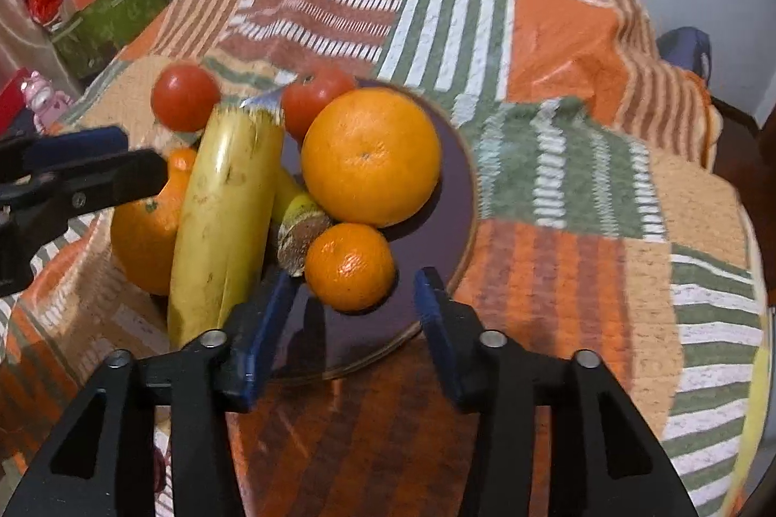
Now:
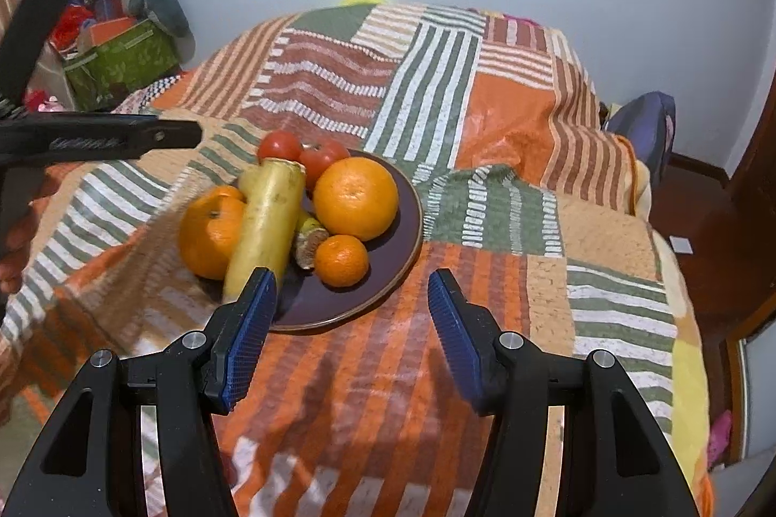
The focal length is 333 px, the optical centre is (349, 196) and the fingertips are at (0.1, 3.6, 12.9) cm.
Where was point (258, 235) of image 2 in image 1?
[200, 246]
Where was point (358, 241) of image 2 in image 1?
[374, 233]
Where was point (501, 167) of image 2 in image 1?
[572, 101]
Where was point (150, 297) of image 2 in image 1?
[102, 323]
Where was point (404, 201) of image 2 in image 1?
[447, 154]
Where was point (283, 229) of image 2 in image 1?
[245, 226]
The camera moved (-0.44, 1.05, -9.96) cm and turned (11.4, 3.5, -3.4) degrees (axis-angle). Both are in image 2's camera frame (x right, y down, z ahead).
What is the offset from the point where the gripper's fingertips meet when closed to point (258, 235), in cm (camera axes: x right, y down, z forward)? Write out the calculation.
Match in image 1: (200, 246)
Lens distortion: small
Corrected for the turn = (200, 246) rotated by (-11.4, -3.5, 3.4) degrees = (162, 309)
Parallax in x = 162 - 258 = -96 px
Pixels from centre = 162 - 349 = -187 px
Depth = (focal length * move right - pixels from centre * move ahead) / parallax = (333 * (-0.44) - (-187) * (-9.96)) / (-96) = (-146.52 - 1862.52) / (-96) = -2009.04 / (-96) = 20.9 cm
Right of the camera: about -6.0 cm
Down from the camera: about 2.5 cm
Offset = (right, down, depth) - fingertips = (-6.0, 2.5, 20.9) - (0.1, 3.6, 12.9) = (-6.1, -1.1, 8.0) cm
Between the fingers? no
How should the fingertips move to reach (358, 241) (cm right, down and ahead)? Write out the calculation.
Match in image 1: (374, 233)
Lens distortion: small
Corrected for the turn = (374, 233) rotated by (-11.4, -3.5, 3.4) degrees = (350, 303)
Parallax in y = 303 - 241 = 62 px
Pixels from centre = 303 - 196 = 107 px
Depth = (focal length * move down - pixels from centre * move ahead) / parallax = (333 * 1.05 - 107 * (-9.96)) / 62 = (349.65 - (-1065.72)) / 62 = 1415.37 / 62 = 22.8 cm
Right of the camera = (x - centre x) * depth / focal length = (358 - 349) * 22.8 / 333 = 0.6 cm
Down from the camera = (y - centre y) * depth / focal length = (241 - 196) * 22.8 / 333 = 3.1 cm
Offset = (right, down, depth) - fingertips = (0.6, 3.1, 22.8) - (0.1, 3.6, 12.9) = (0.5, -0.5, 9.9) cm
Between the fingers? no
